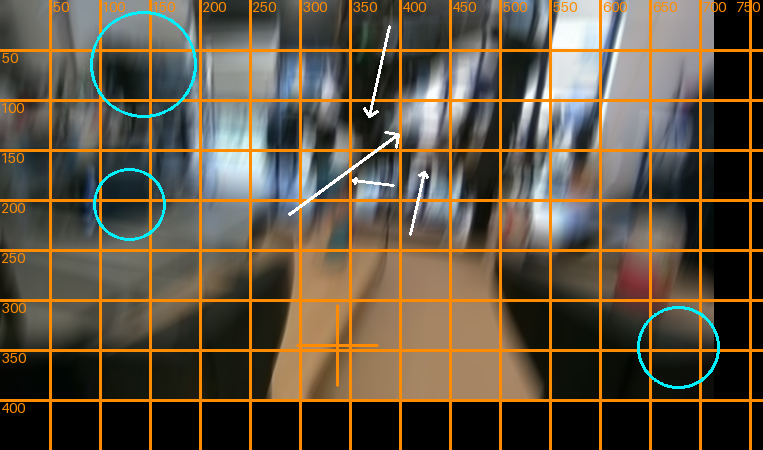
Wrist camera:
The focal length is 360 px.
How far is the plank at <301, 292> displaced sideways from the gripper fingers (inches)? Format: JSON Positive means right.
{"right_in": -3.2}

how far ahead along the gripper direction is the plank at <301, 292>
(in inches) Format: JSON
{"result_in": 10.8}

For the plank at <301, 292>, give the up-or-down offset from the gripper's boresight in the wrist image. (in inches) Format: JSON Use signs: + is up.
{"up_in": -7.5}

